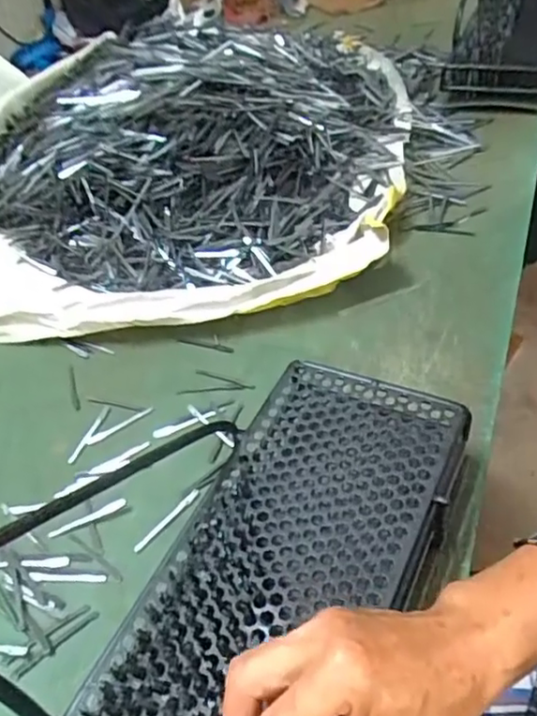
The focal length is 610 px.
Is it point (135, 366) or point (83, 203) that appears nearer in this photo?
point (135, 366)

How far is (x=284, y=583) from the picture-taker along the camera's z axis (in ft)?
1.209

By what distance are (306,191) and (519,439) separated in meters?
0.760

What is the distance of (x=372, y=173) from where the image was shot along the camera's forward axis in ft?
2.717

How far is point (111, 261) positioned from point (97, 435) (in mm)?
227

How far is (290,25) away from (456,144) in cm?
69.1

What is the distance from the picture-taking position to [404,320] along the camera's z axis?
62.3cm

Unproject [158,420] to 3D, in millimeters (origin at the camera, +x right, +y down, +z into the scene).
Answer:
(-104, 59, 576)

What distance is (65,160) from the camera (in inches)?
31.30

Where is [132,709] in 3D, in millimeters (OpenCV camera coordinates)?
(-74, 191, 328)

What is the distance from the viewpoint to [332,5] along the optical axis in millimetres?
1413

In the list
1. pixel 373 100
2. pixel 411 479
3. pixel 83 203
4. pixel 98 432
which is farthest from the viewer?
pixel 373 100

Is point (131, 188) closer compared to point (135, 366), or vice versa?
point (135, 366)

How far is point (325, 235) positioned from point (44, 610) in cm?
46.6

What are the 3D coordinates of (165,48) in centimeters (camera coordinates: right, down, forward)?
(-15.3, -46.0, 91.6)

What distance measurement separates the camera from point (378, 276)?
66.6 cm

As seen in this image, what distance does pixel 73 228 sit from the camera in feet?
2.424

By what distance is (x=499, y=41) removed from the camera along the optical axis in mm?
890

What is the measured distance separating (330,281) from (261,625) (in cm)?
36.1

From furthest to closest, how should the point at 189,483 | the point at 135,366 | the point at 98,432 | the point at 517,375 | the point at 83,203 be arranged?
the point at 517,375 → the point at 83,203 → the point at 135,366 → the point at 98,432 → the point at 189,483

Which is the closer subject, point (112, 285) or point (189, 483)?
point (189, 483)

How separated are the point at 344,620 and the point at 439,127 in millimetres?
801

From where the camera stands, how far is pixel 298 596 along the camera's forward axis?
0.362m
